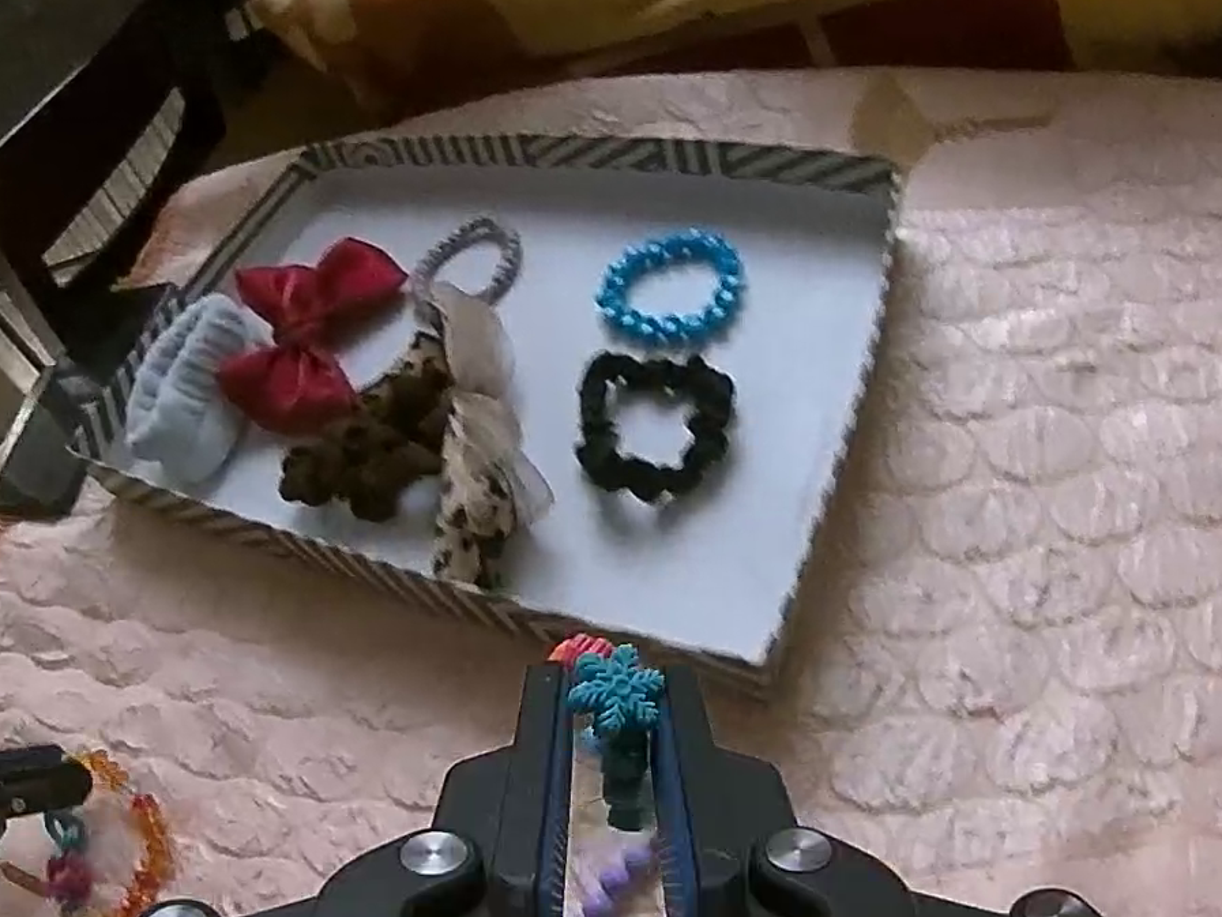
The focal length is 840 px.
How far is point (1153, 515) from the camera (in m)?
0.240
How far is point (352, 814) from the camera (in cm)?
24.7
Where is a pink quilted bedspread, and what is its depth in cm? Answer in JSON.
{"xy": [1209, 593], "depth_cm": 21.9}
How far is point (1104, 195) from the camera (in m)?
0.325
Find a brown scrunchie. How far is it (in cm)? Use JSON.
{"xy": [376, 451], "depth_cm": 30.7}
